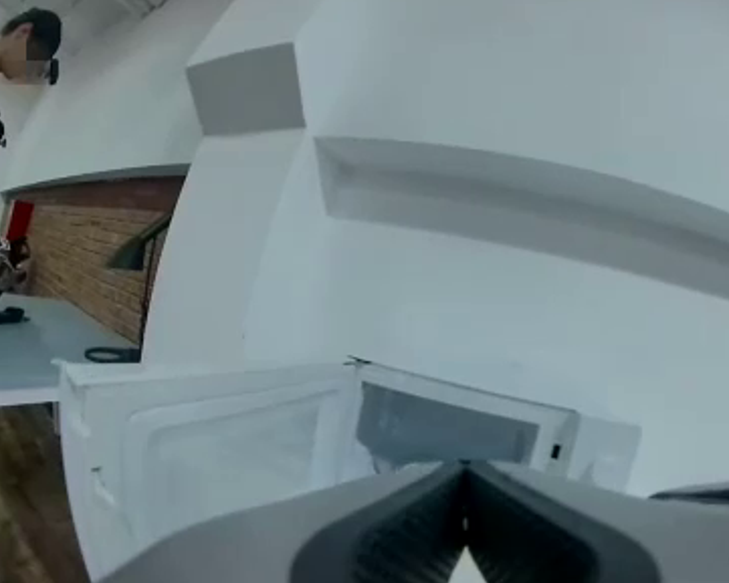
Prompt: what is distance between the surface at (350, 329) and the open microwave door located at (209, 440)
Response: about 0.577 m

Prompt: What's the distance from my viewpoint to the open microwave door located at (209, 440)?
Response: about 0.251 m

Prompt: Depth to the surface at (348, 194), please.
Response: about 0.892 m

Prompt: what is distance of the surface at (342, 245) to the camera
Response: about 0.870 m

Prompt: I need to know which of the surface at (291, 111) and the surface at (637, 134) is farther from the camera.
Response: the surface at (291, 111)

